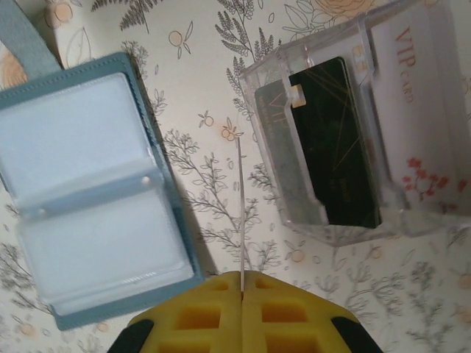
Up or down, and how much, to bring the fingers in line with the dark card at pixel (335, 140) in the wrist camera picture? In millimeters, please. Format: JSON Positive means up.

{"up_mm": 27}

What is the depth gap between the gripper fingertips and the pinkish-white VIP card at pixel (416, 110), along the approach direction only? In millimeters, please. Format: JSON

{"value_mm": 57}

what depth is the dark card at pixel (335, 140) at
In millimeters, please. Format: JSON

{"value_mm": 144}

How far must the jaws travel forward to reach the level of the thin pale card at pixel (242, 226)? In millimeters, please. Format: JSON

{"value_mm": 89}

How much left-right adjustment before the fingers are lined up with the thin pale card at pixel (242, 226)? In millimeters, please. Format: JSON Count right as positive.

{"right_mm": 3}

The pinkish-white VIP card at pixel (416, 110): lateral and vertical shift needed to align the TCP? In millimeters, please. Format: JSON Positive means right and up.

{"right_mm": 79, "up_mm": 45}

How far left/right must the TCP travel to sit in line with the dark card at pixel (335, 140)? In millimeters, please. Format: JSON Count right as positive.

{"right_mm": 48}

